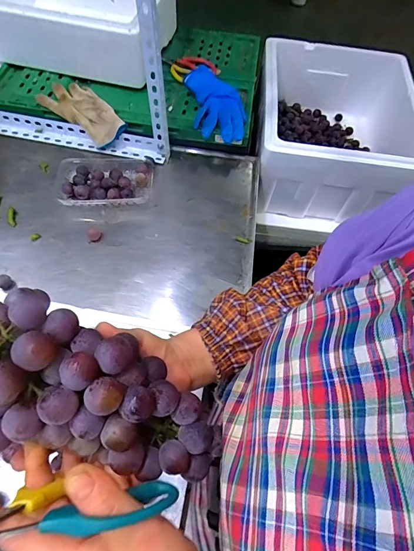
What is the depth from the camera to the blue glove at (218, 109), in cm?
73.6
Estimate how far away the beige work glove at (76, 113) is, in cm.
73.5
